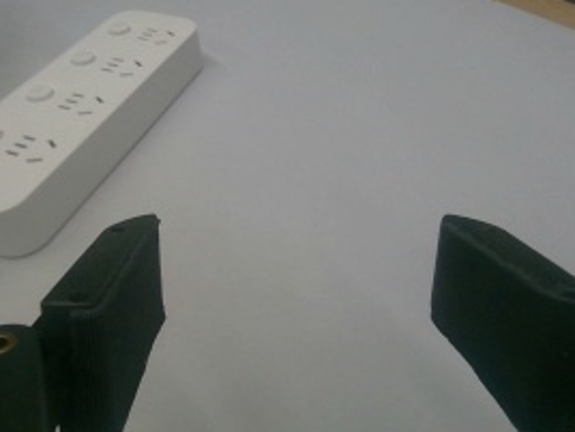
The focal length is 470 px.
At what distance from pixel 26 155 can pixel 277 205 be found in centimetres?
13.1

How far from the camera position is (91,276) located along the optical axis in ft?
0.243

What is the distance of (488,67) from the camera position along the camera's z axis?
0.362 metres

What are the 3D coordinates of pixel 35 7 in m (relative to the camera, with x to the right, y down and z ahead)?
(-0.231, -0.191, 0.406)

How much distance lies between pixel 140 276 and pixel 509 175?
0.827 feet

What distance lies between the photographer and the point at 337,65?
0.355 m

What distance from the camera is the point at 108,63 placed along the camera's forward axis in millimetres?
284

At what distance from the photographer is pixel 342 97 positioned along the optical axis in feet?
1.069

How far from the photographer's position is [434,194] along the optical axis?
0.265m

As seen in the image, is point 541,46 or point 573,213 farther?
point 541,46

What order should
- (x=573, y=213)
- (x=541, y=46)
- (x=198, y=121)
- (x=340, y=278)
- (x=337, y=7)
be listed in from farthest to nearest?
(x=337, y=7) → (x=541, y=46) → (x=198, y=121) → (x=573, y=213) → (x=340, y=278)

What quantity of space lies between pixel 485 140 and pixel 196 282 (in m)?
0.202

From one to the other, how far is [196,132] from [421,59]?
0.617 ft

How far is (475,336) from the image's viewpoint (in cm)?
9.2

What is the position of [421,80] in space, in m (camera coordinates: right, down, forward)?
(0.096, -0.098, 0.346)

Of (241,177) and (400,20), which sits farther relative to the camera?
(400,20)

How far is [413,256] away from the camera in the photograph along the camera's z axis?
235mm
